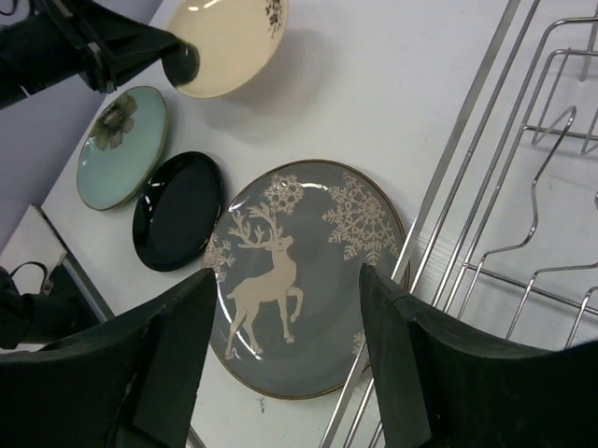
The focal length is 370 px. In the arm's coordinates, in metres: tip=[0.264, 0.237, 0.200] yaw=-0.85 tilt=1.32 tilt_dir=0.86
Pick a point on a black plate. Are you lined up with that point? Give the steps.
Black plate: pixel (181, 200)
Spot straight below the gripper: (404, 325)
Gap right in the image ≈ -0.247 m
Gap up in the image ≈ 0.168 m
Image right, in the arm's axes = (cos(yaw), sin(yaw)) = (cos(-0.85), sin(-0.85)) = (0.660, -0.751)
Image up, in the arm's axes = (-sin(yaw), cos(yaw)) = (0.751, 0.660)
Move = gap right · image right + gap up · image up = -0.247 · (0.660, -0.751) + 0.168 · (0.751, 0.660) = (-0.037, 0.296) m
Target = tip + move = (0.264, 0.237) + (-0.037, 0.296) = (0.227, 0.533) m
Distance to move = √((-0.037)² + 0.296²) = 0.298 m
Lined up (within 0.02 m)? 0.298 ≥ 0.02, so no
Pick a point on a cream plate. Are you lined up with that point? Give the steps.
Cream plate: pixel (235, 35)
Spot straight below the gripper: (404, 325)
Gap right in the image ≈ -0.104 m
Gap up in the image ≈ 0.275 m
Image right, in the arm's axes = (cos(yaw), sin(yaw)) = (cos(-0.85), sin(-0.85)) = (0.660, -0.751)
Image up, in the arm's axes = (-sin(yaw), cos(yaw)) = (0.751, 0.660)
Move = gap right · image right + gap up · image up = -0.104 · (0.660, -0.751) + 0.275 · (0.751, 0.660) = (0.138, 0.260) m
Target = tip + move = (0.264, 0.237) + (0.138, 0.260) = (0.402, 0.497) m
Distance to move = √(0.138² + 0.260²) = 0.294 m
Lined up (within 0.02 m)? 0.294 ≥ 0.02, so no
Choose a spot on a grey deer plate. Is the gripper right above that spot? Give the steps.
Grey deer plate: pixel (290, 246)
Spot straight below the gripper: (404, 325)
Gap right in the image ≈ -0.097 m
Gap up in the image ≈ 0.079 m
Image right, in the arm's axes = (cos(yaw), sin(yaw)) = (cos(-0.85), sin(-0.85)) = (0.660, -0.751)
Image up, in the arm's axes = (-sin(yaw), cos(yaw)) = (0.751, 0.660)
Move = gap right · image right + gap up · image up = -0.097 · (0.660, -0.751) + 0.079 · (0.751, 0.660) = (-0.005, 0.125) m
Target = tip + move = (0.264, 0.237) + (-0.005, 0.125) = (0.259, 0.362) m
Distance to move = √((-0.005)² + 0.125²) = 0.125 m
Lined up (within 0.02 m)? 0.125 ≥ 0.02, so no
